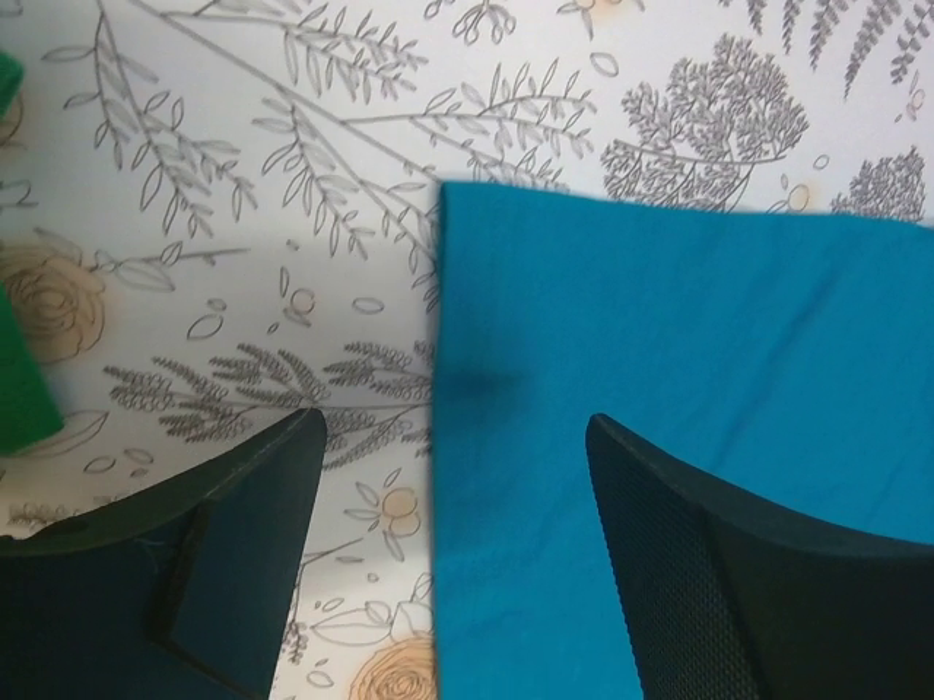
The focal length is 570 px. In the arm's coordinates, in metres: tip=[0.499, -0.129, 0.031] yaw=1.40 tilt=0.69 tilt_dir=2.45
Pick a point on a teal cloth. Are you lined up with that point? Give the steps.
Teal cloth: pixel (761, 343)
Going straight down, the gripper lands at: (431, 405)
Error right in the picture ≈ 0.121 m
Error up in the picture ≈ 0.007 m
Picture right, in the arm's axes = (cos(yaw), sin(yaw)) = (cos(1.40), sin(1.40)) = (0.170, 0.985)
Picture up, in the arm's axes = (-sin(yaw), cos(yaw)) = (-0.985, 0.170)
Move = error right × picture right + error up × picture up = 0.121 × (0.170, 0.985) + 0.007 × (-0.985, 0.170) = (0.014, 0.120) m
New position = tip + move = (0.499, -0.129) + (0.014, 0.120) = (0.513, -0.009) m
Distance to move = √(0.014² + 0.120²) = 0.121 m
Lined up (within 0.02 m)? 0.121 ≥ 0.02, so no
